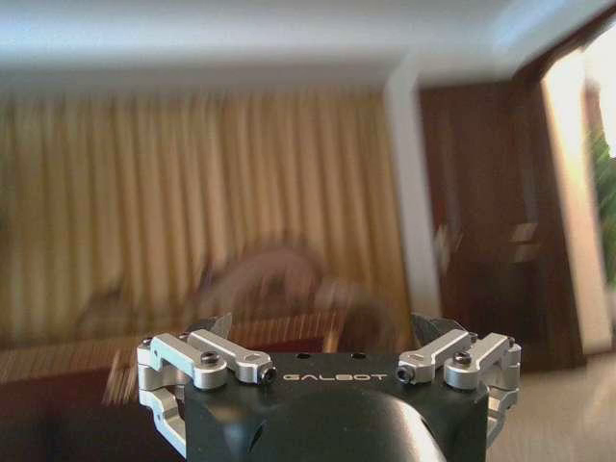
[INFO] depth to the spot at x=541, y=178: 198 cm
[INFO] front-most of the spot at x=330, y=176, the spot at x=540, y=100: the spot at x=540, y=100
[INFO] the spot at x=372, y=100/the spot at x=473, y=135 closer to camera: the spot at x=473, y=135
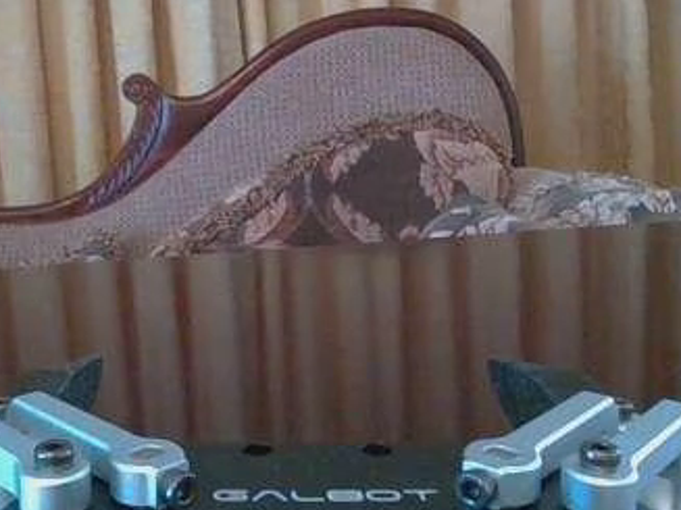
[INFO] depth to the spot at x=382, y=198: 144 cm
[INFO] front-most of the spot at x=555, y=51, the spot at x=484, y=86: the spot at x=484, y=86
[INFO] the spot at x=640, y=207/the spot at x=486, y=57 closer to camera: the spot at x=640, y=207
